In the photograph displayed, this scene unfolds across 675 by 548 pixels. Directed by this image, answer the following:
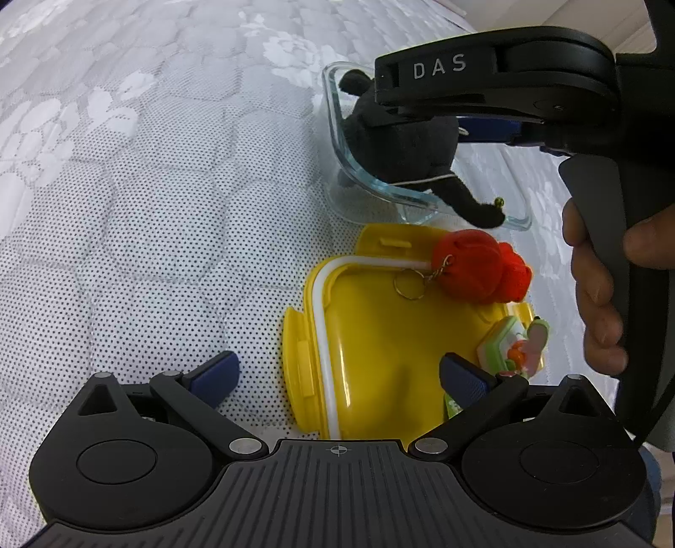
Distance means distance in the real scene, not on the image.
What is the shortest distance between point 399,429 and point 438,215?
0.573ft

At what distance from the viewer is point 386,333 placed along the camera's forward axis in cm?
19.0

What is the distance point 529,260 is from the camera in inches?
12.27

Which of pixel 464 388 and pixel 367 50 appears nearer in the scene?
pixel 464 388

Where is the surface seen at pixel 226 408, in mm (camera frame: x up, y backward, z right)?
(-62, -136, -53)

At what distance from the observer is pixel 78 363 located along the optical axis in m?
0.11

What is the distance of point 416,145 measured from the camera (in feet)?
0.54

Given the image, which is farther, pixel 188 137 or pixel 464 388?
pixel 188 137

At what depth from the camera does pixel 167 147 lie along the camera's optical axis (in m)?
0.17

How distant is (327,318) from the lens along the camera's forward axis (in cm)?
17.7

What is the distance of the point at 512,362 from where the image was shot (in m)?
0.19

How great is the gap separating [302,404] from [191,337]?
63mm

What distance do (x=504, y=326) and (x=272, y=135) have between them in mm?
223

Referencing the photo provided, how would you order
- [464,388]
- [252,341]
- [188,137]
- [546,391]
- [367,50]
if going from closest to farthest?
[546,391] < [464,388] < [252,341] < [188,137] < [367,50]

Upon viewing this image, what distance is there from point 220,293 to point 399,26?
0.61 meters

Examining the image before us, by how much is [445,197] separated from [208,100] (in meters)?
0.19

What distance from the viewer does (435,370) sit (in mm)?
194

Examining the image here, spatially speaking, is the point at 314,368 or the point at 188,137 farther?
the point at 188,137

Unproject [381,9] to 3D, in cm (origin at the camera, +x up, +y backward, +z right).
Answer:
(56.0, -47.7, 9.2)

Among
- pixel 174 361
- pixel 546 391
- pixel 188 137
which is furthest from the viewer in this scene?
pixel 188 137

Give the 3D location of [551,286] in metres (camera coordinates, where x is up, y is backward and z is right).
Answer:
(-0.009, -0.319, 0.257)

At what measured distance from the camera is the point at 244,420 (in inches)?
5.41

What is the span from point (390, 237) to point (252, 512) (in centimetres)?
18.7
